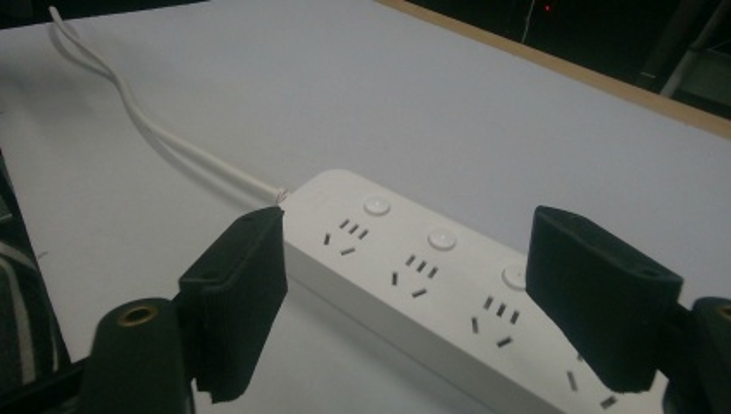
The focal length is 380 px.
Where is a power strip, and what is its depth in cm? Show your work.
Location: (424, 280)
Edges: (432, 368), (509, 249)
Apparent size = sqrt((509 - 432)^2 + (368 - 249)^2) = 142 px
Actual size ≈ 7.2 cm
Distance from the camera = focal length * actual size / apparent size = 380 * 7.2 / 142 = 19.3 cm
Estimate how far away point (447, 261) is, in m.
0.190
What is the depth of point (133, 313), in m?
0.061
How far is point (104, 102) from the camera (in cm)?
33.9
